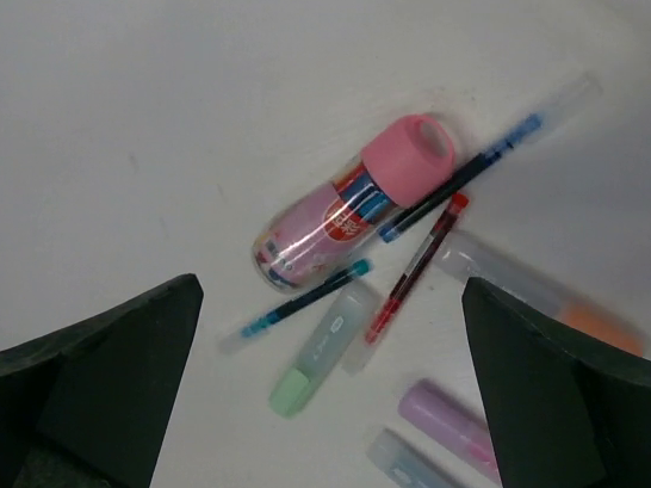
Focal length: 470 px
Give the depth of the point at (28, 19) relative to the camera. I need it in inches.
15.9 in from the camera.

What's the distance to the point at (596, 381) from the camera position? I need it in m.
The depth is 0.070 m.

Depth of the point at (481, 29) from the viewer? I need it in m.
The camera is 0.251 m from the point at (481, 29).

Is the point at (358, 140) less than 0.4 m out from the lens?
Yes

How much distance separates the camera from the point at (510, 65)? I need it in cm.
Approximately 24.8 cm.

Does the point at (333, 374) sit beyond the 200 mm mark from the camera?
Yes

